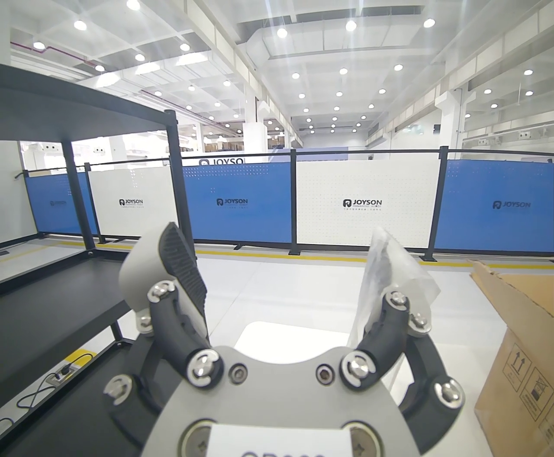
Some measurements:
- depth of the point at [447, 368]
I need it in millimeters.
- Approx. 358 millimeters.
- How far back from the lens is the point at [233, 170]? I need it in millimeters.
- Approx. 2345 millimeters.
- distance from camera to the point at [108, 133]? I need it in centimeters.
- Approx. 48.6 centimeters.
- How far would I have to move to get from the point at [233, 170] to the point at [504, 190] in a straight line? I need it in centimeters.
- Approx. 280.5 centimeters.
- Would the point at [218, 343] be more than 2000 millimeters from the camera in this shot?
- No.
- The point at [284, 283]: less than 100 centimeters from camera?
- No.
